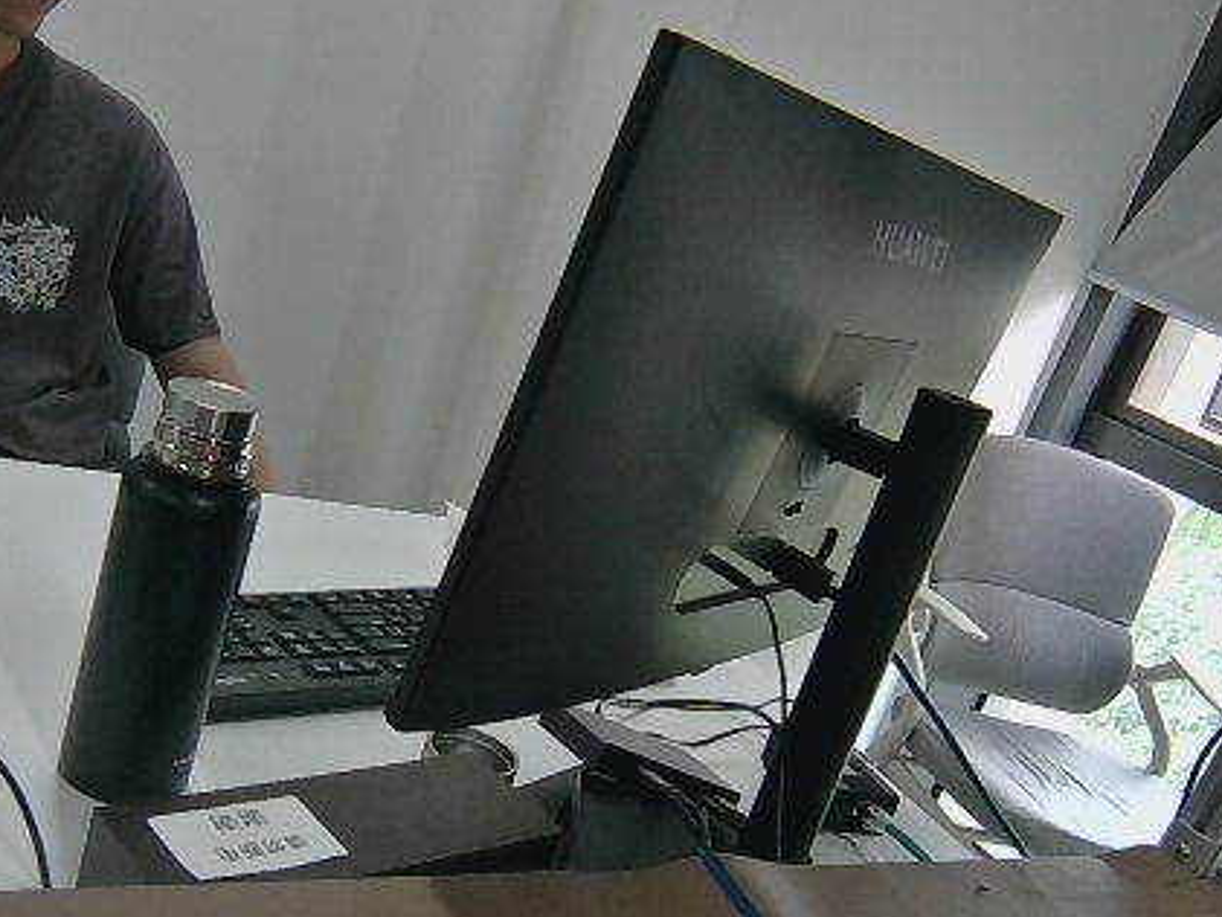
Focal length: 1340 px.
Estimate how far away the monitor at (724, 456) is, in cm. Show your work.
True size ~ 31.1 cm
Edge pixels: (633, 686), (860, 120)
Apparent size = sqrt((860 - 633)**2 + (686 - 120)**2) = 610 px
Distance from the camera = focal length * true size / apparent size = 1340 * 31.1 / 610 = 68.3 cm
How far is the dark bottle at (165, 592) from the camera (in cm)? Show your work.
True size ~ 6.6 cm
Edge pixels: (99, 577), (229, 607)
Apparent size = sqrt((229 - 99)**2 + (607 - 577)**2) = 133 px
Distance from the camera = focal length * true size / apparent size = 1340 * 6.6 / 133 = 66.5 cm
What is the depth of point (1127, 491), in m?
2.19
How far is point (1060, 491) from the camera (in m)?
2.18
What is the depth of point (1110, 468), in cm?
218.0
